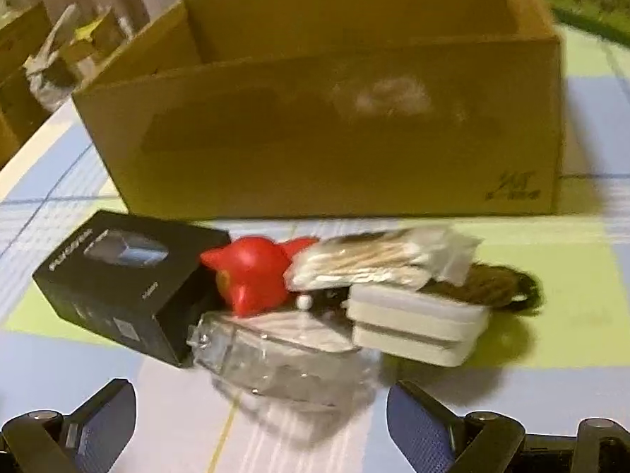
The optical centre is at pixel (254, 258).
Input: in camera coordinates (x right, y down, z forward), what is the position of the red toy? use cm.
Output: (-0.7, 0.4, 29.4)
